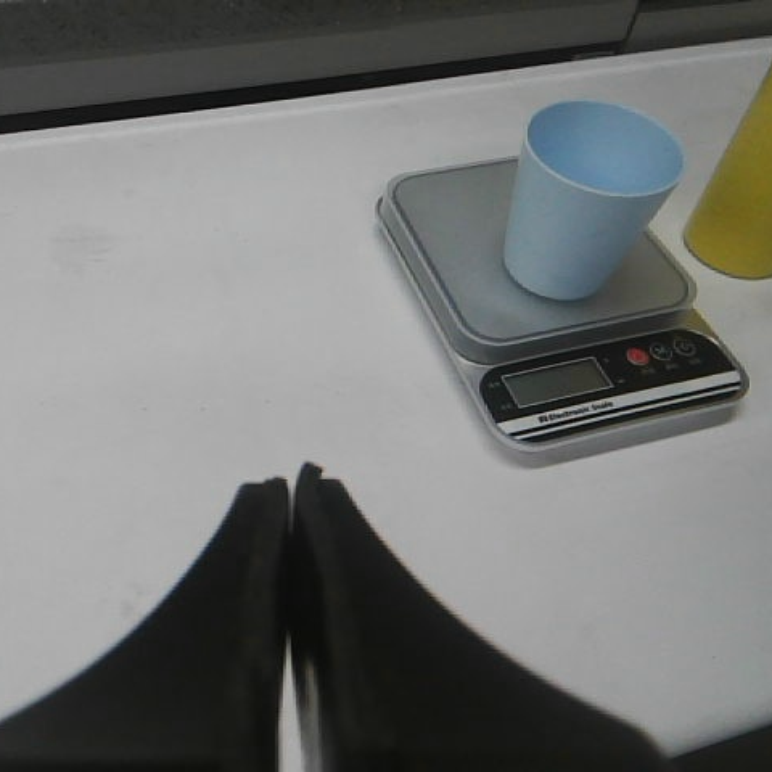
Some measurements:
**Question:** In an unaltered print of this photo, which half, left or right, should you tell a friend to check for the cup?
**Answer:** right

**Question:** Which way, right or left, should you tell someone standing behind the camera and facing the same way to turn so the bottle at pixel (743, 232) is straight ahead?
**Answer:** right

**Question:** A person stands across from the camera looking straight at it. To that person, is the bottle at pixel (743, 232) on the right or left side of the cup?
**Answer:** left

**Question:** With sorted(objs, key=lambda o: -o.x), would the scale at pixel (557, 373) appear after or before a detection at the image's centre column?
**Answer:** before

